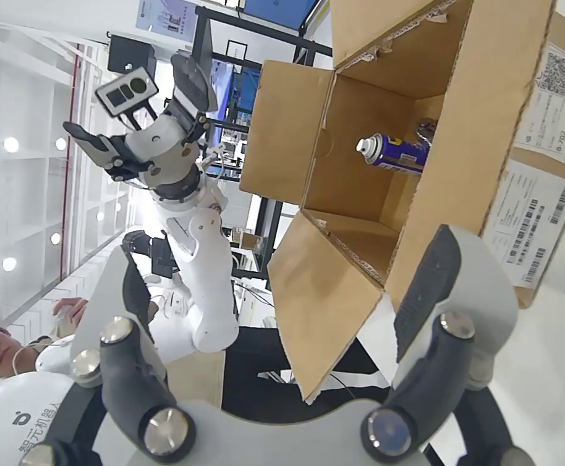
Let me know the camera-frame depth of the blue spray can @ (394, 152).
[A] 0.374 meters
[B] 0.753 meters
A
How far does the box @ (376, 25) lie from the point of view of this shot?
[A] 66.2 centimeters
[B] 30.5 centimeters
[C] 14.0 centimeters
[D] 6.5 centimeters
B
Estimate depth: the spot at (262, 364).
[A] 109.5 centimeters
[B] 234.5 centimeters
A
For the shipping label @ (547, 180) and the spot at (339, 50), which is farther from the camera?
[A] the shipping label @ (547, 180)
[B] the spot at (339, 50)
B
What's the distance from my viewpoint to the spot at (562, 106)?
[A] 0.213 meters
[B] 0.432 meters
A
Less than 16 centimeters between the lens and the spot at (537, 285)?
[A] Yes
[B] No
B
